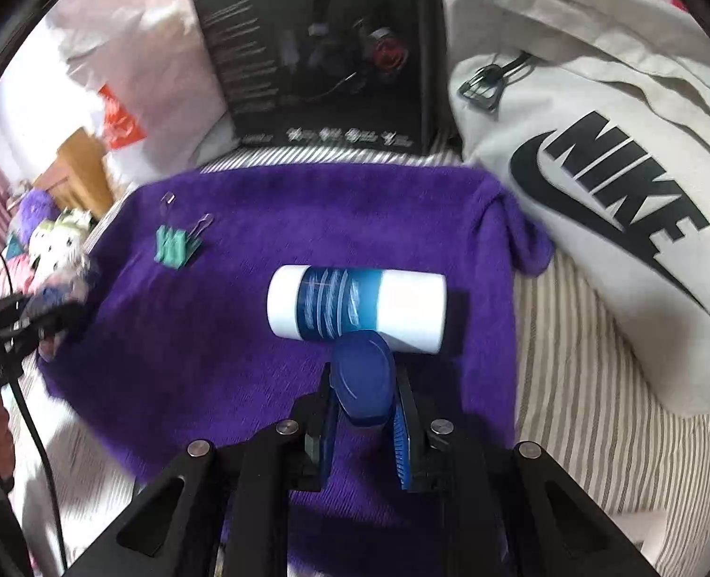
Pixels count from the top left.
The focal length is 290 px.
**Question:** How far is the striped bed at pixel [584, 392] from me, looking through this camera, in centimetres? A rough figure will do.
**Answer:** 11 cm

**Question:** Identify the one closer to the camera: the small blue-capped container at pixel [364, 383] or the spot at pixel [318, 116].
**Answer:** the small blue-capped container at pixel [364, 383]

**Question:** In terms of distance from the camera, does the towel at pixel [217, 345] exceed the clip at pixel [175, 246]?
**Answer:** no

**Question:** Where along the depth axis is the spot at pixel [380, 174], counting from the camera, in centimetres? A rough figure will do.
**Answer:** 17 cm

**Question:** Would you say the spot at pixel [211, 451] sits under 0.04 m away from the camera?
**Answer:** no

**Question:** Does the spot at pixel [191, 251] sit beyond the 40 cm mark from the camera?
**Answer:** no

